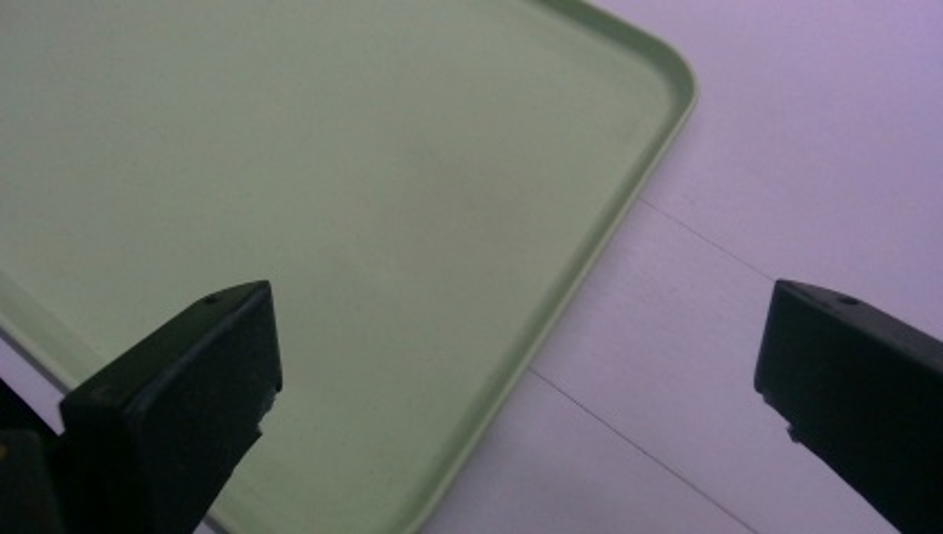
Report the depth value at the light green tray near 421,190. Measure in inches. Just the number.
7.6
